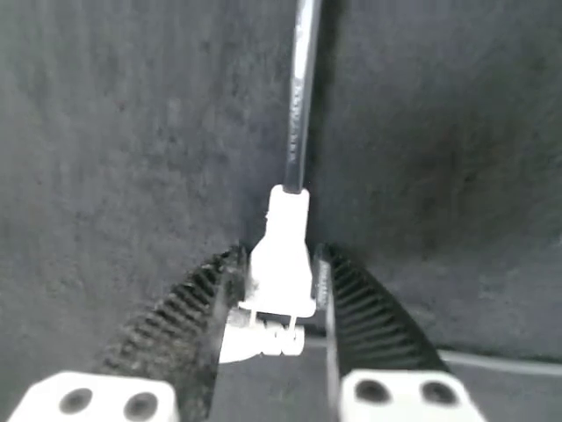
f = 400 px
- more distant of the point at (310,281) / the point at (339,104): point at (310,281)
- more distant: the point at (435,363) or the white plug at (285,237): white plug at (285,237)
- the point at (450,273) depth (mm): 124
